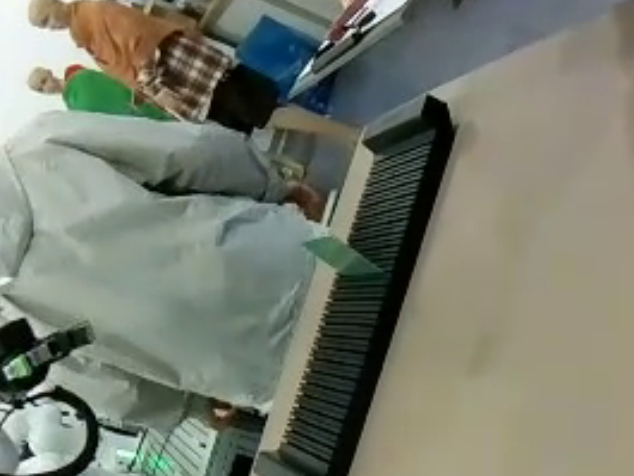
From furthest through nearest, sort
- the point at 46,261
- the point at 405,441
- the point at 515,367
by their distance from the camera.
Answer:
the point at 46,261
the point at 405,441
the point at 515,367

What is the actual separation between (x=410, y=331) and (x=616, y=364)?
13.71 inches

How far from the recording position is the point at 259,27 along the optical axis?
176.11 inches

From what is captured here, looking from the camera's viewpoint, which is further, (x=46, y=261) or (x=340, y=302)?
(x=46, y=261)

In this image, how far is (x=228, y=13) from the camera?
4.811 m

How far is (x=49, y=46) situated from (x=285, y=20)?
5.831ft

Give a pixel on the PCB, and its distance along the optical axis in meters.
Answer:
[345,259], 1.007 meters

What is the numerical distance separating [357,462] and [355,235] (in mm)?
318

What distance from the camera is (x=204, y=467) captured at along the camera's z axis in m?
2.109

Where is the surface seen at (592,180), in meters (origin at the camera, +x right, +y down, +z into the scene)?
(0.227, -0.051, 0.691)

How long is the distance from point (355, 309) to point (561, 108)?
356mm

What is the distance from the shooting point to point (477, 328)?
2.557 ft

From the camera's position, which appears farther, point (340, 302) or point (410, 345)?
point (340, 302)

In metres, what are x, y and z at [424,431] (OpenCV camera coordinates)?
(0.101, 0.182, 0.793)

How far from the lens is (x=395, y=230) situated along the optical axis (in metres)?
0.983

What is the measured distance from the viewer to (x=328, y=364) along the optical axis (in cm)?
101.4

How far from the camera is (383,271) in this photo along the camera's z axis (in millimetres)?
968

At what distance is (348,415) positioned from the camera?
3.009 feet
